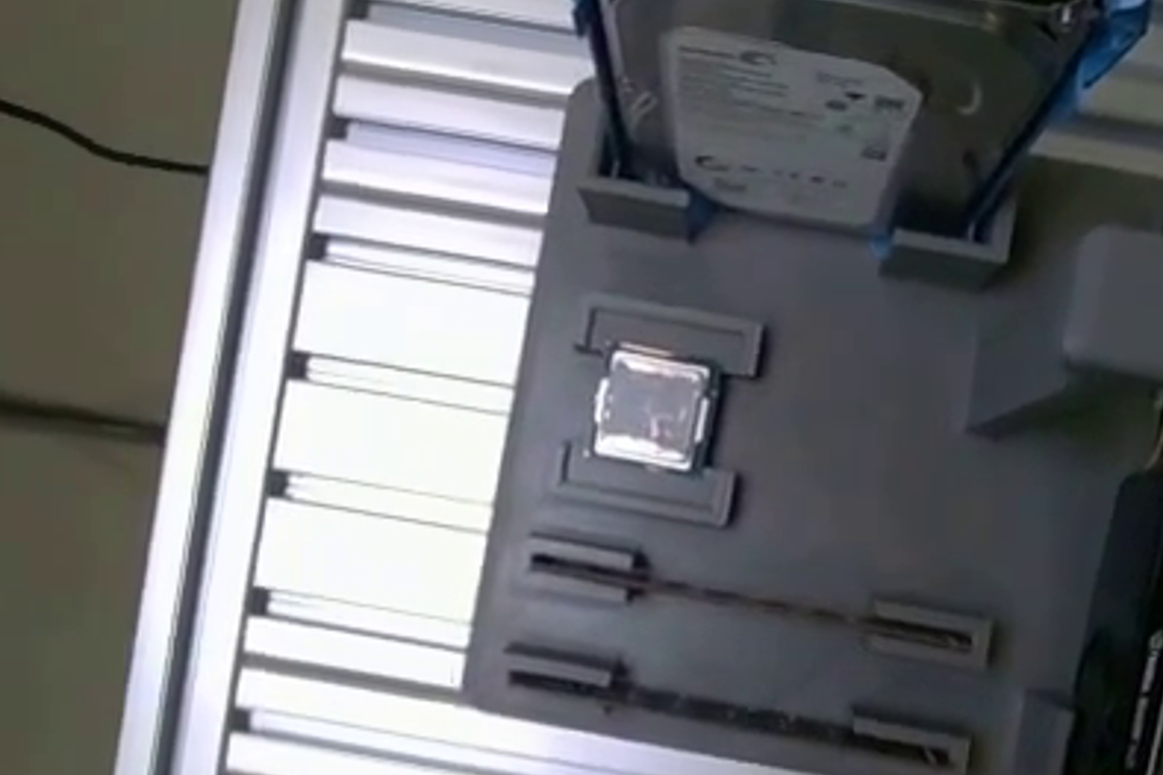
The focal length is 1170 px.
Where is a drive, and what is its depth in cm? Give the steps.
Position in the image: (778, 86)
Edge pixels: (575, 0), (1078, 98)
Size in pixels = sqrt((1078 - 575)^2 + (98 - 0)^2) = 512 px
Actual size: about 11.0 cm
Distance = focal length * actual size / size in pixels = 1170 * 11.0 / 512 = 25.1 cm
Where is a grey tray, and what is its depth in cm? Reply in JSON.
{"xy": [925, 470], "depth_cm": 36.9}
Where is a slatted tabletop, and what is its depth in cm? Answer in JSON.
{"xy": [366, 425], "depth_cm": 38.1}
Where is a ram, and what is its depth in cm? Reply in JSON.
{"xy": [752, 602], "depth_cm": 36.9}
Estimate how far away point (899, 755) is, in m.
0.352
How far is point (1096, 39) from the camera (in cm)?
22.6
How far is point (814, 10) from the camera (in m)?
0.233
